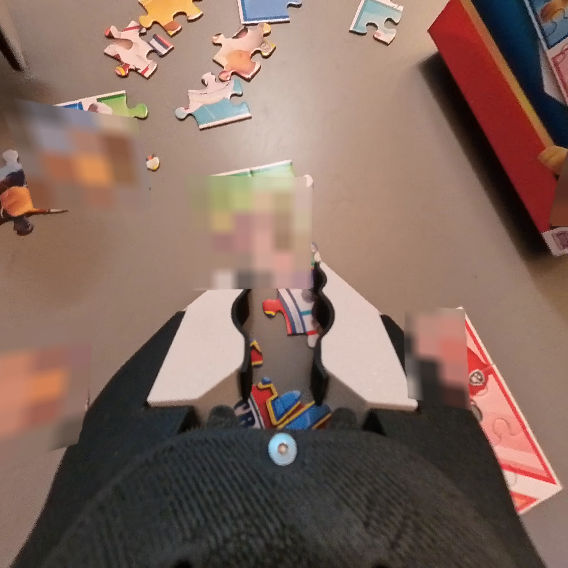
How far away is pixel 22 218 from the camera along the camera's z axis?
0.509 feet

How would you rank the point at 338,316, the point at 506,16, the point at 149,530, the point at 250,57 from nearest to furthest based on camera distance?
1. the point at 149,530
2. the point at 338,316
3. the point at 506,16
4. the point at 250,57

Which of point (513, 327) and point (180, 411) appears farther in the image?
point (513, 327)

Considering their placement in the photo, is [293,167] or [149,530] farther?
[293,167]

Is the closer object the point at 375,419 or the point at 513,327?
the point at 375,419

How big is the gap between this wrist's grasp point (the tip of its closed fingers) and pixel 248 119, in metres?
0.110

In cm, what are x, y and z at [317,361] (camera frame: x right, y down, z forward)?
(1.1, 2.4, 7.5)

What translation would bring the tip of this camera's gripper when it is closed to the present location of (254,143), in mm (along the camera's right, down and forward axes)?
(-21, -86, 17)

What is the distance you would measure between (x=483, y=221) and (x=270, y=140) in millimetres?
161

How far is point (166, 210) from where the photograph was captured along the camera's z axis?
0.160 meters

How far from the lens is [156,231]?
157mm

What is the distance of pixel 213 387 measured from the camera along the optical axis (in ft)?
0.215

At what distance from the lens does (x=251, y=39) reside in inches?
7.11

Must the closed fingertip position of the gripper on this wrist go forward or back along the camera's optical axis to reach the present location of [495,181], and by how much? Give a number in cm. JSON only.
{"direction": "forward", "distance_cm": 1.9}

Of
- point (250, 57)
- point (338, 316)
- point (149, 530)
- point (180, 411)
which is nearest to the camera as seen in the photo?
point (149, 530)

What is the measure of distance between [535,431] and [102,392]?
228mm

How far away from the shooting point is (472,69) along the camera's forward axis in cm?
15.6

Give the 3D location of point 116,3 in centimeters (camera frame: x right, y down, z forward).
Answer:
(-12.8, -21.5, 18.3)

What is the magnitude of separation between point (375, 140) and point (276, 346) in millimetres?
163

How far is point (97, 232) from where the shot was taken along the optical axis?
156 millimetres

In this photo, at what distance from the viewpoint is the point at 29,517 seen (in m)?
0.130

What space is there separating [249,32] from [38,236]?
8.28 inches

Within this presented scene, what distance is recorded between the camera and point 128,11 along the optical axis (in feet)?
0.597

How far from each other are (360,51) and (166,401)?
26.0cm

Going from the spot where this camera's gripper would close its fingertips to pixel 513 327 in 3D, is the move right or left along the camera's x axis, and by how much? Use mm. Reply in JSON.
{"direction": "right", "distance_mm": 150}

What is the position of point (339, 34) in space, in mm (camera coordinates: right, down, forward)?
(44, -195, 186)

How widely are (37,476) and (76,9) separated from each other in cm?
31.9
